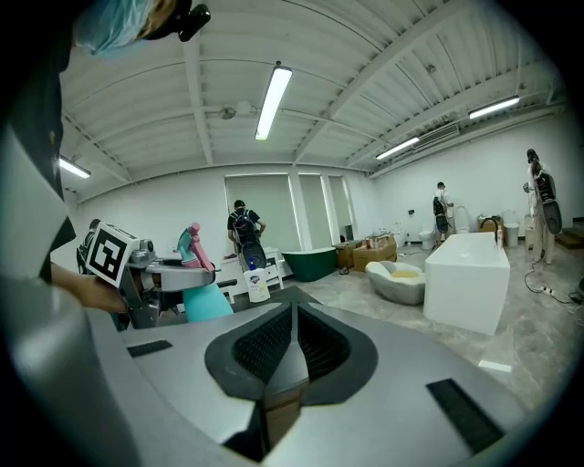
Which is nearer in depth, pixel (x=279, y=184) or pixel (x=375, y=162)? pixel (x=279, y=184)
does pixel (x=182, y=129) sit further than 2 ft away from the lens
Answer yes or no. yes
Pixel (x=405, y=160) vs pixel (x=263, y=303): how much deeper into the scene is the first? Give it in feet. approx. 8.1 ft
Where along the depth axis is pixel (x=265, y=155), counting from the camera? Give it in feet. approx. 9.3 ft
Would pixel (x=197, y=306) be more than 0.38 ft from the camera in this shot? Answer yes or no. yes
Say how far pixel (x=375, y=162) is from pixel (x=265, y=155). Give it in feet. approx. 11.8 ft
